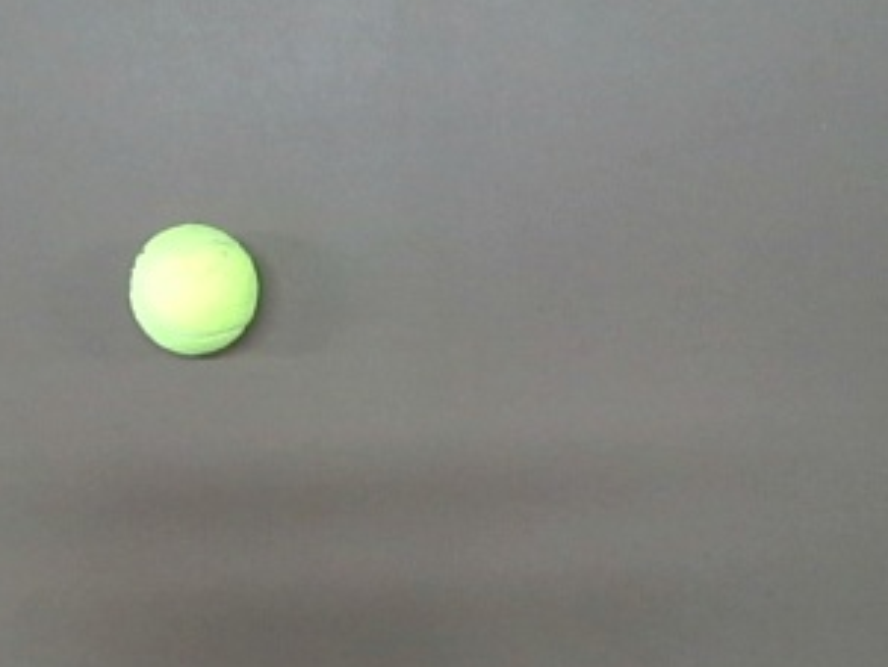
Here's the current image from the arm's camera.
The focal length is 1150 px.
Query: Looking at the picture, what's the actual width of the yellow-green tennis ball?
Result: 6.6cm
